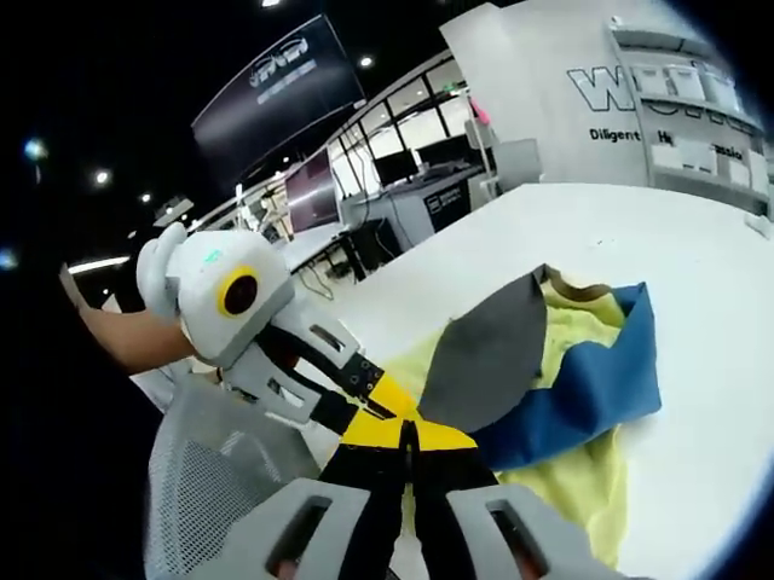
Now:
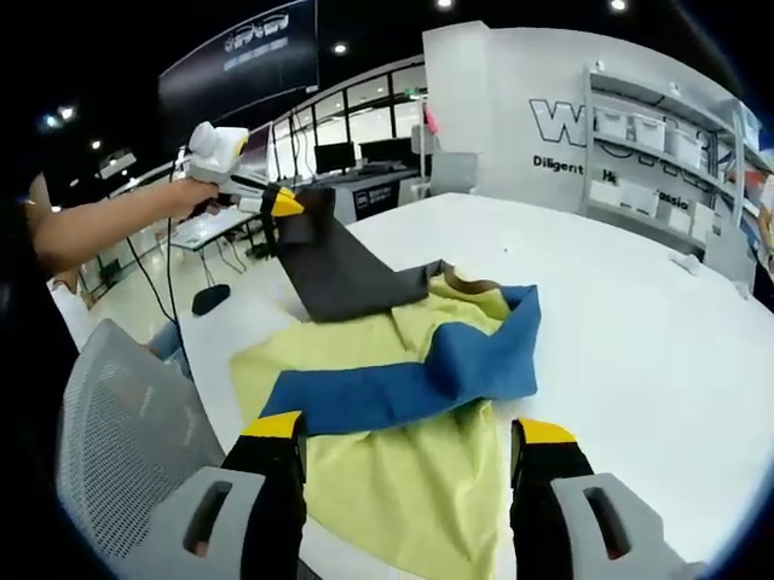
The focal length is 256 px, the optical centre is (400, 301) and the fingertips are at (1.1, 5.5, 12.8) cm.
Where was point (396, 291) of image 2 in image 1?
[512, 310]
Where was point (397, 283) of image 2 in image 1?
[508, 299]
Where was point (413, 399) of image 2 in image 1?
[549, 433]
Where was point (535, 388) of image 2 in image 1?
[659, 402]
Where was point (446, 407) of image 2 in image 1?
[584, 440]
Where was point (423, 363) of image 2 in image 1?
[551, 388]
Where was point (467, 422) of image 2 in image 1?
[597, 448]
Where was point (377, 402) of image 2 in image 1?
[513, 440]
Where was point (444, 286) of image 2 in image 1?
[553, 295]
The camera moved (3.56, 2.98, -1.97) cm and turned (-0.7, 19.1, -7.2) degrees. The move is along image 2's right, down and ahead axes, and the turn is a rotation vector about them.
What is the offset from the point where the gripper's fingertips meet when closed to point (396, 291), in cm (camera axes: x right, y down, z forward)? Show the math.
Match in image 1: (512, 310)
Lens distortion: too large to triangulate
Depth by eye ≈ 35.6 cm
Right of the camera = (x - centre x) * depth / focal length = (396 - 400) * 35.6 / 256 = -0.6 cm
Down from the camera = (y - centre y) * depth / focal length = (291 - 301) * 35.6 / 256 = -1.4 cm
From the fingertips = (right, down, depth) - fingertips = (-0.6, -1.4, 35.6) - (1.1, 5.5, 12.8) = (-1.7, -6.9, 22.8) cm
Would closing now pinch that exact spot? no
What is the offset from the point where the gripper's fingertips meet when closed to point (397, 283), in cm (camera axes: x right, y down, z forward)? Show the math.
Match in image 1: (508, 299)
Lens distortion: small
Without the rotation = (508, 299) rotated by (0.7, -19.1, 7.2) degrees = (417, 304)
Shift in y = 304 - 283 = 21 px
Pixels from centre = 304 - 301 = 3 px
Depth = (focal length * move down - pixels from centre * move ahead) / shift = (256 * 2.98 - 3 * (-1.97)) / 21 = (762.88 - (-5.91)) / 21 = 768.79 / 21 = 36.6 cm
Right of the camera = (x - centre x) * depth / focal length = (397 - 400) * 36.6 / 256 = -0.4 cm
Down from the camera = (y - centre y) * depth / focal length = (283 - 301) * 36.6 / 256 = -2.6 cm
From the fingertips = (right, down, depth) - fingertips = (-0.4, -2.6, 36.6) - (1.1, 5.5, 12.8) = (-1.5, -8.1, 23.8) cm
Would closing now pinch that exact spot? no
